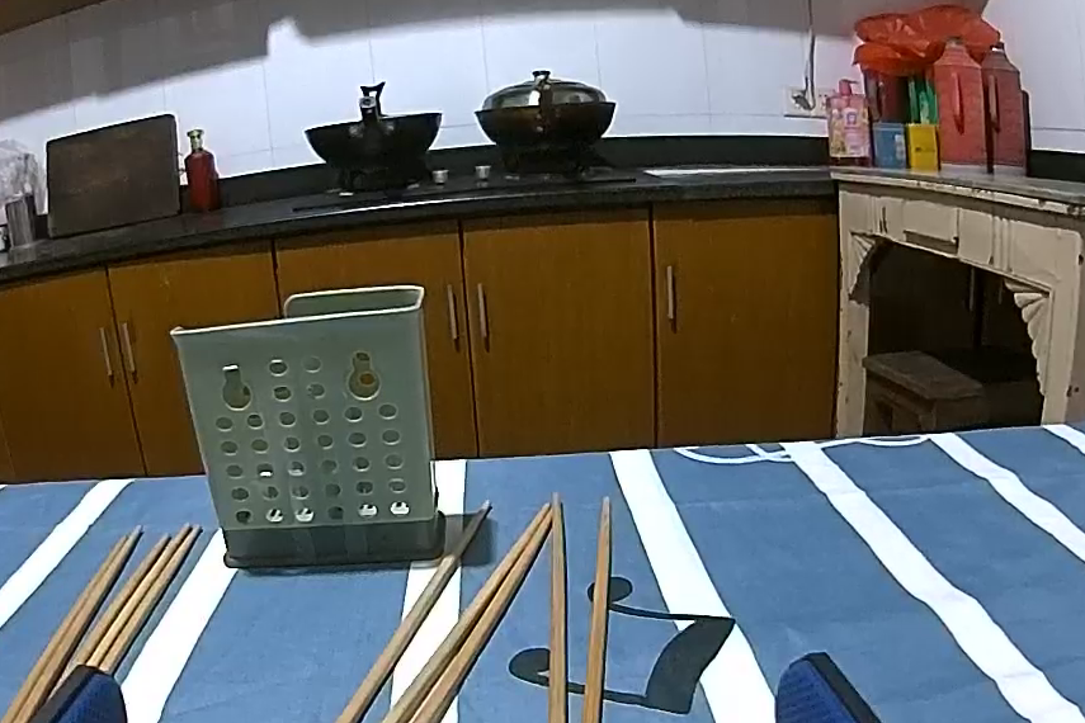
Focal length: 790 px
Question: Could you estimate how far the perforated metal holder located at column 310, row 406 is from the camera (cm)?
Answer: About 40.8 cm

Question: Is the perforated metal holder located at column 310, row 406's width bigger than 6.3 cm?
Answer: Yep

